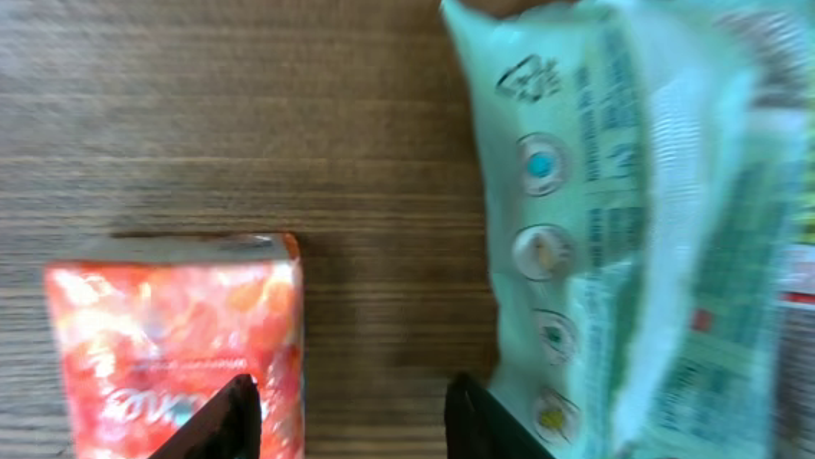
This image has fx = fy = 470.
> how much further forward from the jaw tips to the teal packet at (608, 105)
Reply in plain English.
Moving straight along its axis, the tool tip reaches the level of the teal packet at (608, 105) after 22mm.
> depth from camera for the red packet at (174, 310)
Reply in plain English.
Along the camera's viewing axis, the red packet at (174, 310) is 99mm out.
> Tell me the sideways offset of the teal packet at (608, 105) relative to the end effector. Reply in plain English.
The horizontal offset in the image from the tool tip to the teal packet at (608, 105) is 50mm to the right.
> For alignment with the red packet at (174, 310), would you move the gripper left or right? Reply in plain English.
The side of the gripper that the red packet at (174, 310) is on is the left.
